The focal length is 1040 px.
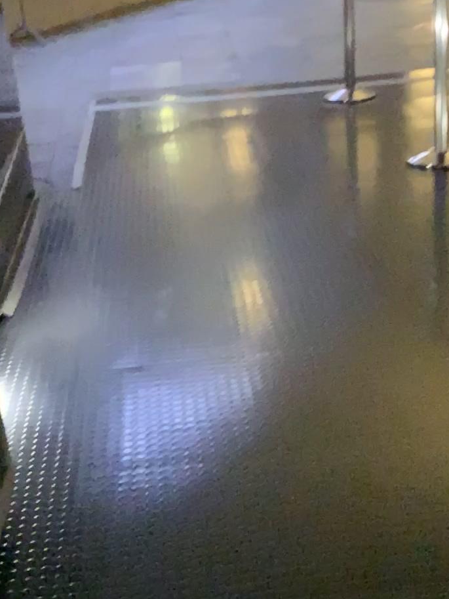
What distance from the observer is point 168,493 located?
2.58 meters

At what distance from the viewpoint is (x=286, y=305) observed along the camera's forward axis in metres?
3.59

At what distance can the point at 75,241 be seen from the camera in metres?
4.27

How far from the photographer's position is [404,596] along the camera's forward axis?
2151 mm

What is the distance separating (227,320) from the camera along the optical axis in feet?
11.5

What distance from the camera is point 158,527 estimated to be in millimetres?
2454

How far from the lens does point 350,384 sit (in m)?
3.04

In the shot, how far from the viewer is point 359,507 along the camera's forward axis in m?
2.46

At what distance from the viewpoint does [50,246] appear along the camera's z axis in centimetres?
427

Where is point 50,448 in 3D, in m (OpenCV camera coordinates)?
(-0.47, 0.40, 2.82)
